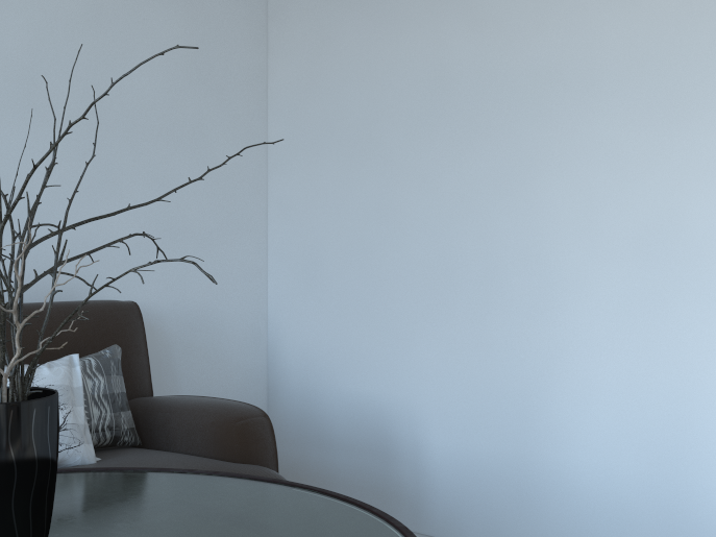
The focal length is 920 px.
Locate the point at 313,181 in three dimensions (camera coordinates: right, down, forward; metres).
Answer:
(-0.17, -0.33, 3.53)

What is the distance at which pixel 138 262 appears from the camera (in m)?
3.20

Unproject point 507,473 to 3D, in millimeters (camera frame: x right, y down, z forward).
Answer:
(490, 675, 2995)

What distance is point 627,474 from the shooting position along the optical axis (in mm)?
2728

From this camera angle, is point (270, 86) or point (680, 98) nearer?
point (680, 98)

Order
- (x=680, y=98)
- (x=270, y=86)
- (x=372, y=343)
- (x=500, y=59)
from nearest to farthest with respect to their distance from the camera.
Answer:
(x=680, y=98)
(x=500, y=59)
(x=372, y=343)
(x=270, y=86)

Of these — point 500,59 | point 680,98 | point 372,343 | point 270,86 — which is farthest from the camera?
point 270,86

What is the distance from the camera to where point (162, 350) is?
3.29 metres

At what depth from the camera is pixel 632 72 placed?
2719mm

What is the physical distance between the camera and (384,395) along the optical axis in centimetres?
332

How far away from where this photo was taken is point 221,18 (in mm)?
3484

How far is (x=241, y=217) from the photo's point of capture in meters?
3.57

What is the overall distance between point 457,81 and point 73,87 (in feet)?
4.06

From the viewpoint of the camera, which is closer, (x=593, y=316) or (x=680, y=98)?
(x=680, y=98)

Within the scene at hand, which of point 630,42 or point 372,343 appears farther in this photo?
point 372,343

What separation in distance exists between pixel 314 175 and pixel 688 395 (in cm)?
161

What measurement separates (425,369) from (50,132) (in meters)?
1.44

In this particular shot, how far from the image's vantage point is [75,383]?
2.44 metres

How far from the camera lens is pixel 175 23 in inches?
131

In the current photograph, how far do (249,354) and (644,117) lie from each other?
68.6 inches

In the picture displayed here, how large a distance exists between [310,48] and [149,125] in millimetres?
696

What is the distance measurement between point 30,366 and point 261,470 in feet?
3.60

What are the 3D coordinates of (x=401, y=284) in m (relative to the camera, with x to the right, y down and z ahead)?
(0.16, 0.06, 3.26)
